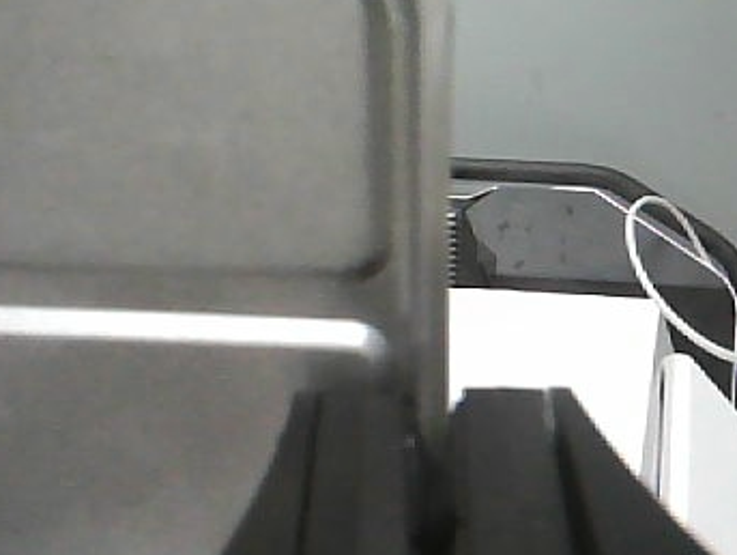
Prompt: Distance between the point at [389, 349] and the point at [336, 459] please
Give it in m.
Response: 0.024 m

Prompt: From this vantage point, how far off is the point at [179, 97], in m?
Response: 0.120 m

Prompt: Need depth of the point at [336, 459] from the camera. Give it in m.
Response: 0.104 m

Prompt: How long would a straight line from the point at [179, 97] to the point at [389, 351] be, in m?
Response: 0.038 m

Prompt: The point at [389, 164] — depth, in m?
Response: 0.119 m

Prompt: Along the viewing direction, how far away is the point at [428, 278], in m?
Response: 0.122 m

